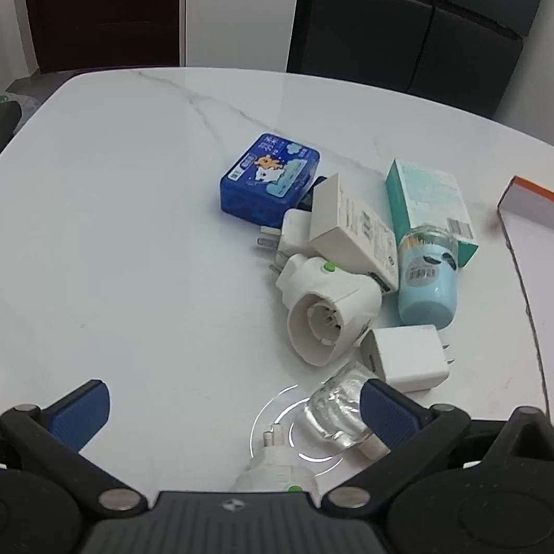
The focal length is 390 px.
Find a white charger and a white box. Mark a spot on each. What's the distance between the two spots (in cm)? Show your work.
White charger: pixel (406, 356), depth ~ 22.8 cm
White box: pixel (352, 229), depth ~ 24.1 cm
Gap across the image ~ 8.8 cm
Depth gap = 24.1 - 22.8 = 1.3 cm
Straight-line distance = sqrt(gap across the image**2 + depth gap**2) = sqrt(8.8**2 + 1.3**2) = 8.9 cm
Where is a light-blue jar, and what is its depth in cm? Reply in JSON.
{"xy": [428, 278], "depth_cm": 24.7}
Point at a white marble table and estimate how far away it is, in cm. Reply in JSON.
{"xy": [113, 251], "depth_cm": 29.0}
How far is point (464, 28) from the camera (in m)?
0.92
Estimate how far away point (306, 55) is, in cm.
111.2
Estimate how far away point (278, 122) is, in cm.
41.2
